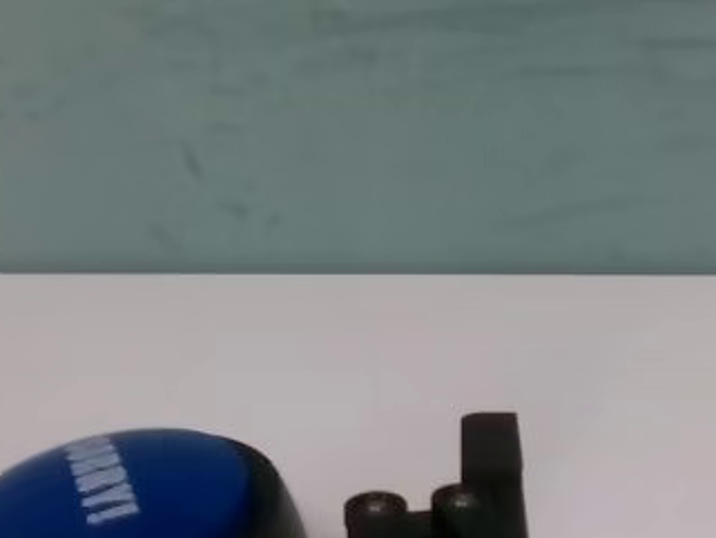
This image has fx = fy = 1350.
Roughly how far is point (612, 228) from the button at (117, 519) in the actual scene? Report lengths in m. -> 0.256 meters
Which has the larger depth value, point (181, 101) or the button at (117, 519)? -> Point (181, 101)
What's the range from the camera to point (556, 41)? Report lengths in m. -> 0.473 meters
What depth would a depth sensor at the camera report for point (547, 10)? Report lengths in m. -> 0.470 meters
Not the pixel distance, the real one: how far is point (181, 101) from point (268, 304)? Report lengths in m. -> 0.088 meters
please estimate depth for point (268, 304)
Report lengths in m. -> 0.513 meters
